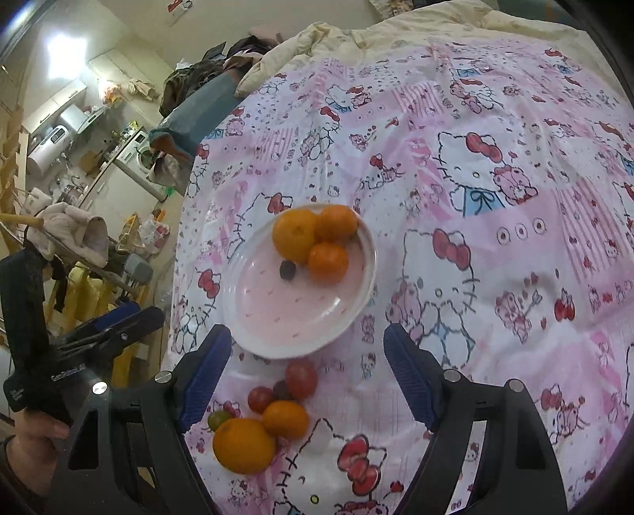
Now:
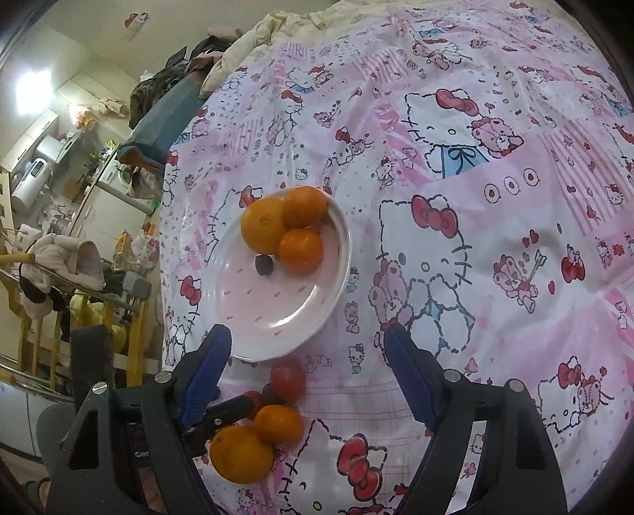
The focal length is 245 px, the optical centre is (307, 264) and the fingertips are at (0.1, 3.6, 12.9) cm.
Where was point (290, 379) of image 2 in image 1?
[303, 378]
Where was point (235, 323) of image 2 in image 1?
[253, 321]
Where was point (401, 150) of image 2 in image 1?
[429, 186]
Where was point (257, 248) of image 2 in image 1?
[286, 254]
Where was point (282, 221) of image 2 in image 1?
[314, 233]
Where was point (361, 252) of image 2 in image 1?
[384, 272]
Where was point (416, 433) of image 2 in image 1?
[415, 436]
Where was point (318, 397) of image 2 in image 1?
[326, 398]
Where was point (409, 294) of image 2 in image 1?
[422, 314]
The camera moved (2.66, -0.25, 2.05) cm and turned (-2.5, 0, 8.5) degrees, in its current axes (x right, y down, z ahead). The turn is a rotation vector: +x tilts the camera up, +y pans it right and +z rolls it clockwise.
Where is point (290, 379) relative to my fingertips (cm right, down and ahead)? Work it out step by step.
Match in image 1: (303, 378)
Lens distortion: too large to triangulate
Depth by eye: about 19.1 cm
Right of the camera: about -1.5 cm
Down from the camera: about 9.7 cm
From the fingertips = (right, down, depth) - fingertips = (-1.5, 9.7, 19.1) - (0.1, 3.6, 12.9) = (-1.6, 6.1, 6.2) cm
Between the fingers? no
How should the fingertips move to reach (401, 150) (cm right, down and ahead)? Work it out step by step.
Match in image 1: (429, 186)
Lens distortion: too large to triangulate
Depth by eye: about 21.1 cm
Right of the camera: about 9.3 cm
Down from the camera: about -11.2 cm
From the fingertips = (right, down, depth) - fingertips = (9.3, -11.2, 21.1) - (0.1, 3.6, 12.9) = (9.2, -14.8, 8.2) cm
Between the fingers? no
